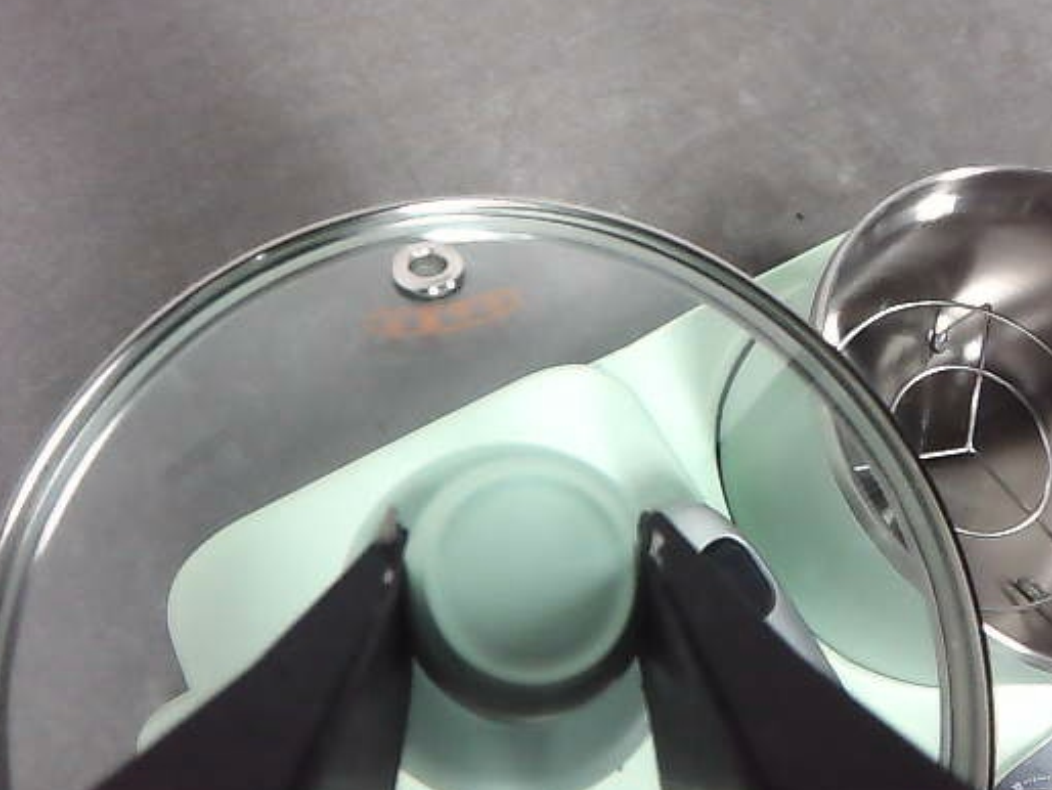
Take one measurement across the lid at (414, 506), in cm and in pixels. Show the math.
Actual size ≈ 15.1 cm
Edges: (13, 506), (936, 506)
Size in the image = 936 − 13 = 923 px
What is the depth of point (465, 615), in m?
0.104
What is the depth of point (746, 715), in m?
0.077
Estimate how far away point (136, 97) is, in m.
0.430
